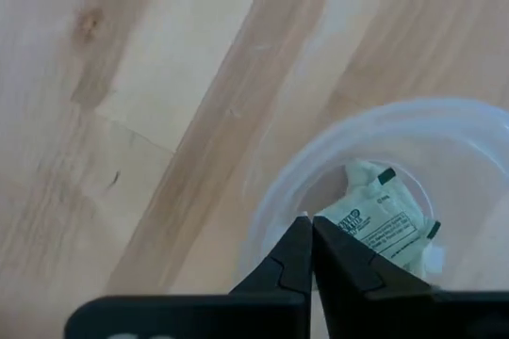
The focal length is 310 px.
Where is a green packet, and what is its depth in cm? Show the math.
Pixel: (377, 213)
Opposite edges: (353, 189), (413, 259)
Size in pixels = sqrt((413 - 353)**2 + (259 - 189)**2) = 92 px
Actual size ~ 3.6 cm
Distance = focal length * actual size / size in pixels = 310 * 3.6 / 92 = 12.1 cm
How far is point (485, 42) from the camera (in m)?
0.132
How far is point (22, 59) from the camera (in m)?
0.123
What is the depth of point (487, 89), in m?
0.135
